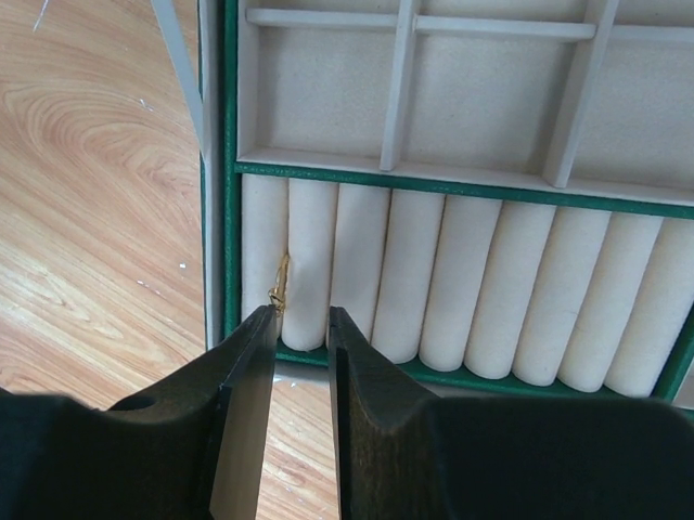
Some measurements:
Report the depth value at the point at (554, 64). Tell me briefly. From the lens, the point at (554, 64) is about 13.5 centimetres away.
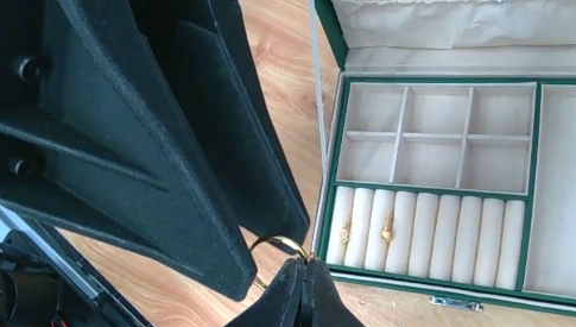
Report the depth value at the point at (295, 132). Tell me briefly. From the lens, the point at (295, 132) is about 49.9 centimetres away.
